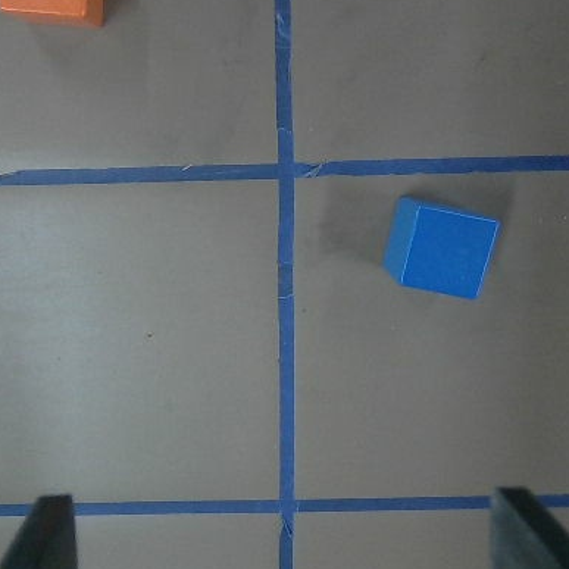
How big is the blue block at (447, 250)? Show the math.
True size ≈ 6.0 cm
Edge pixels: (390, 237), (489, 261)
Size in pixels = √((489 − 390)² + (261 − 237)²) = 102 px
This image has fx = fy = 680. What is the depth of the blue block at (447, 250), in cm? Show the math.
Depth = focal length × true size / size in pixels = 680 × 6.0 / 102 = 40.0 cm
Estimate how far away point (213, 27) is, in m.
0.422
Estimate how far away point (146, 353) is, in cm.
46.6
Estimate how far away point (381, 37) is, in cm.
42.2
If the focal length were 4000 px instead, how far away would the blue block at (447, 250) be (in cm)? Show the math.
Depth = focal length × true size / size in pixels = 4000 × 6.0 / 102 = 235.3 cm
